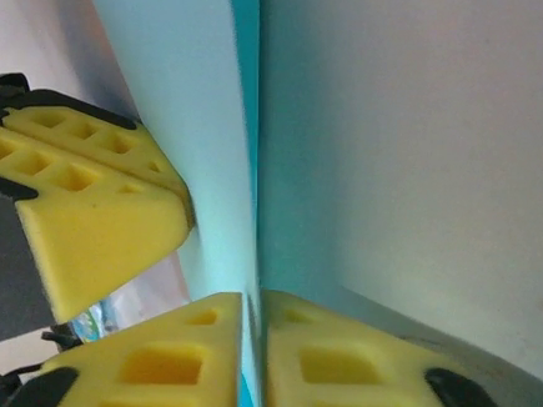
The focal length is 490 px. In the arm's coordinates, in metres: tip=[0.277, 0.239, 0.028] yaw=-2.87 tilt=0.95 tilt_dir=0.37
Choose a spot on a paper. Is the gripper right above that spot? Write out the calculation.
Paper: pixel (165, 9)
Spot straight below the gripper: (318, 276)
Error right in the image ~ -0.055 m
Error up in the image ~ 0.043 m
Image right, in the arm's axes = (cos(yaw), sin(yaw)) = (cos(-2.87), sin(-2.87)) = (-0.963, -0.268)
Image up, in the arm's axes = (-sin(yaw), cos(yaw)) = (0.268, -0.963)
Move = error right * image right + error up * image up = -0.055 * (-0.963, -0.268) + 0.043 * (0.268, -0.963) = (0.064, -0.027) m
New position = tip + move = (0.277, 0.239) + (0.064, -0.027) = (0.341, 0.212) m
Distance to move = sqrt(0.064**2 + (-0.027)**2) = 0.069 m
Lined up (within 0.02 m)? 0.069 >= 0.02, so no
